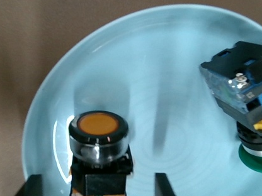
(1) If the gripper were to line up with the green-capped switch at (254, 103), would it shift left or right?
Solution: right
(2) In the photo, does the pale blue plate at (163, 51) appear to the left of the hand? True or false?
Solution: false
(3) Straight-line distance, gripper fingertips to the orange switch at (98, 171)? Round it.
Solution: 3cm
